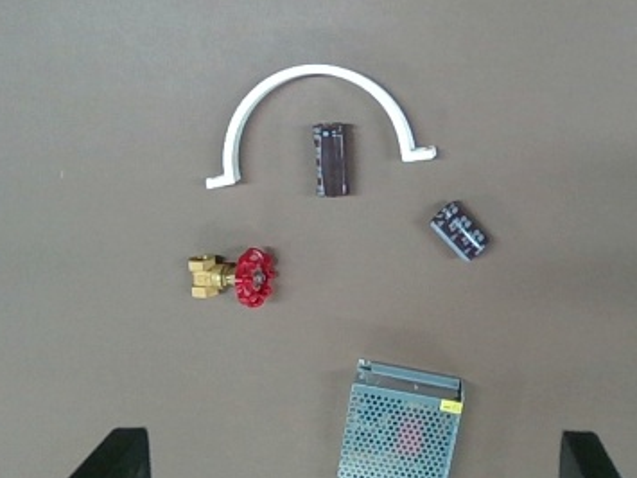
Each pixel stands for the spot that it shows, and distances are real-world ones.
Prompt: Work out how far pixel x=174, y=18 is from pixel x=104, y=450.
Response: 52.7 centimeters

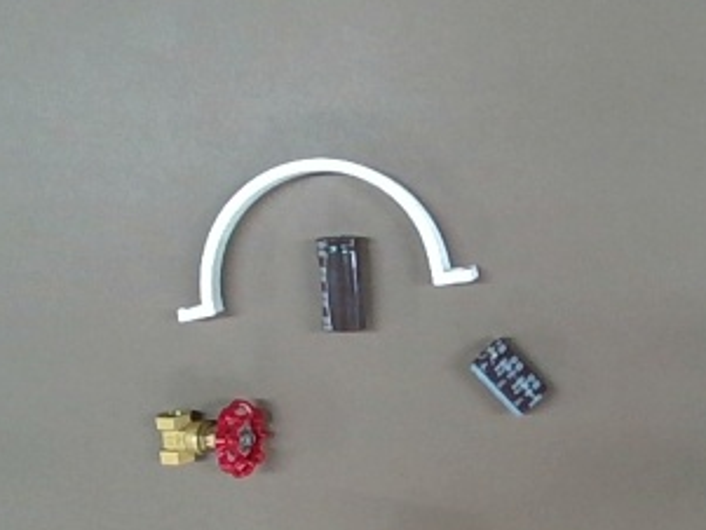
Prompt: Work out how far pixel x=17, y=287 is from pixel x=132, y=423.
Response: 12.3 centimeters

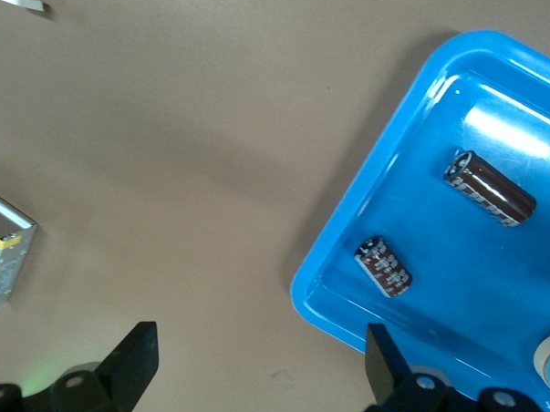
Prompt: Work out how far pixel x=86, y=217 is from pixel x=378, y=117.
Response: 30.3 centimeters

